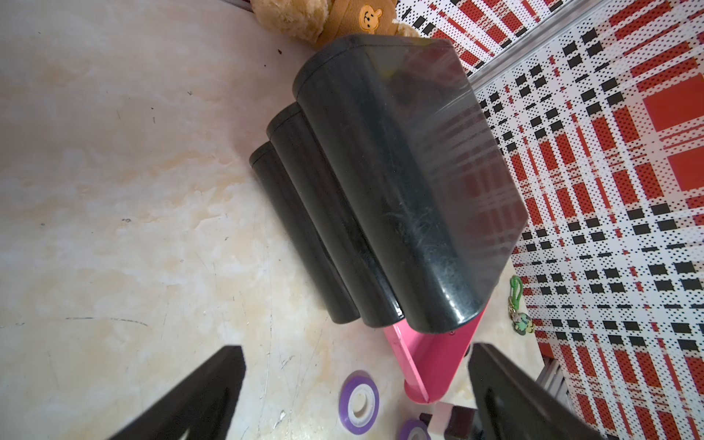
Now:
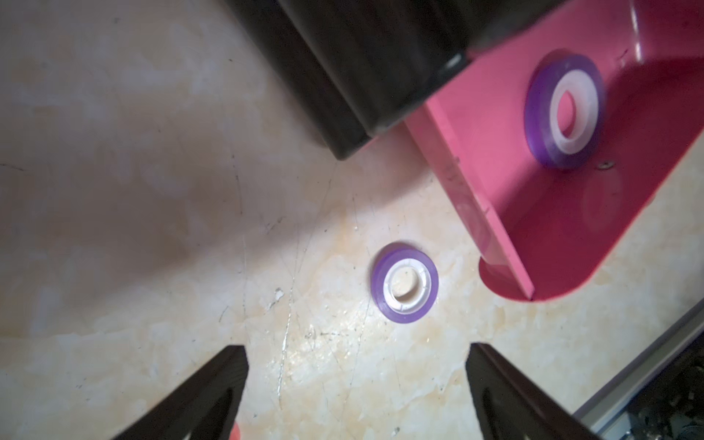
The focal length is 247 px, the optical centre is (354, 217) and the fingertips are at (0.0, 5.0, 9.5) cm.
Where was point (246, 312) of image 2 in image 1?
[259, 431]
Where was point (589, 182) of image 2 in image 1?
[447, 339]
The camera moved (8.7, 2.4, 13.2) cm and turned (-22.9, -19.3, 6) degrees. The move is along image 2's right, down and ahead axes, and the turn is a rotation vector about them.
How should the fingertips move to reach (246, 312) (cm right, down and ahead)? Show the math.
Match in image 1: (259, 431)
Lens distortion: small
With the camera's turn undone = (259, 431) rotated by (22.9, 19.3, -6) degrees = (370, 294)
Disparity in x = 370 - 246 = 124 px
Pixels from centre = 370 - 354 = 16 px
Depth = (focal length * move right - pixels from centre * move ahead) / disparity = (247 * 8.7 - 16 * 13.2) / 124 = (2148.9 - 211.2) / 124 = 1937.7 / 124 = 15.6 cm
Right of the camera: about -6.8 cm
Down from the camera: about 5.6 cm
Offset = (right, down, depth) - fingertips = (-6.8, 5.6, 15.6) - (0.0, 5.0, 9.5) = (-6.8, 0.6, 6.1) cm
Would closing now pinch that exact spot? no
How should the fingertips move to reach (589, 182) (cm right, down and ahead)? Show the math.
Match in image 1: (447, 339)
Lens distortion: small, but non-square pixels can throw off triangulation
Depth by eye: about 12.7 cm
Right of the camera: about 12.2 cm
Down from the camera: about -1.7 cm
Offset = (right, down, depth) - fingertips = (12.2, -1.7, 12.7) - (0.0, 5.0, 9.5) = (12.2, -6.7, 3.2) cm
Would closing now pinch that exact spot? no
